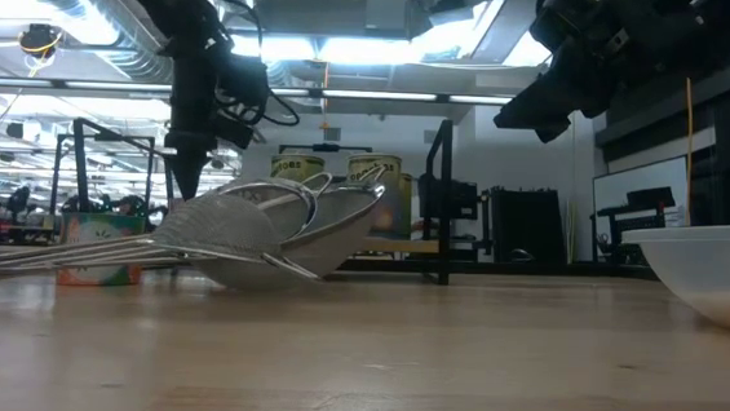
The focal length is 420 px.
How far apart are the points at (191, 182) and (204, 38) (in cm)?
19.9
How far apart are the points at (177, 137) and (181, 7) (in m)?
0.18
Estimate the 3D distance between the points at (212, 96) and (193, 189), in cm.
13.3
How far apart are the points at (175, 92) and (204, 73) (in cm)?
4.8
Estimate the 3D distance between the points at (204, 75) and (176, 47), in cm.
4.8
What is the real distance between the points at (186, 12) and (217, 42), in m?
0.05
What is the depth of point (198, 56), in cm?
56.7
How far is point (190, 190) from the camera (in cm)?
59.1
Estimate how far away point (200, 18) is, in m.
0.56
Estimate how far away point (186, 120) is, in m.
0.57
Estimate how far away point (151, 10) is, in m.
0.56
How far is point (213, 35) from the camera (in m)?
0.57
